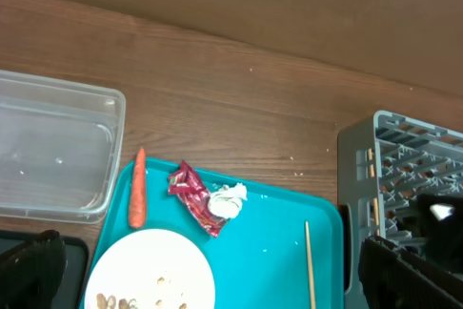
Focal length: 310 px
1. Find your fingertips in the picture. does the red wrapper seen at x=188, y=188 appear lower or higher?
higher
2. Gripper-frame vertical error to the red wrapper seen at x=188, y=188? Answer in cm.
down: 22.6 cm
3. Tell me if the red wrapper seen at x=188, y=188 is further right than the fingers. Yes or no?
no
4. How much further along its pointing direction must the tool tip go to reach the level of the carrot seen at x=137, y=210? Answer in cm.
approximately 31.1 cm
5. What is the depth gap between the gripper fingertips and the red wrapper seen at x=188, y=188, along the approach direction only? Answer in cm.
approximately 35.1 cm
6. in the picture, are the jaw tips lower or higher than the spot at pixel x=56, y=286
higher
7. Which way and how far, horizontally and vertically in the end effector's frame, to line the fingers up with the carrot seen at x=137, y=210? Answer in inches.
left: 4.6 in; down: 9.4 in
